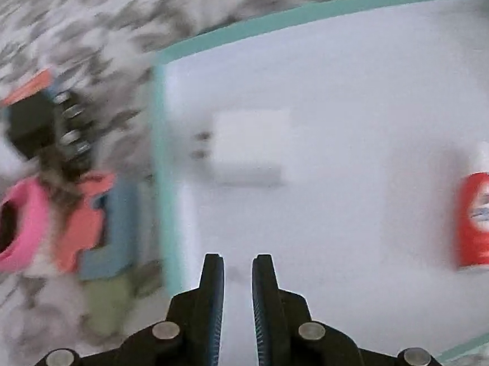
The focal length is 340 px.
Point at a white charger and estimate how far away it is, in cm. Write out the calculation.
Position in the image: (255, 150)
Endpoints: (206, 147), (288, 147)
Span in pixels = 288 - 206 = 82 px
Physical span ≈ 4.6 cm
Depth = focal length × physical span / span in pixels = 340 × 4.6 / 82 = 19.1 cm
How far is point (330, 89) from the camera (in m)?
0.22
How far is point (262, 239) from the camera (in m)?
0.19
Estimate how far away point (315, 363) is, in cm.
7.0
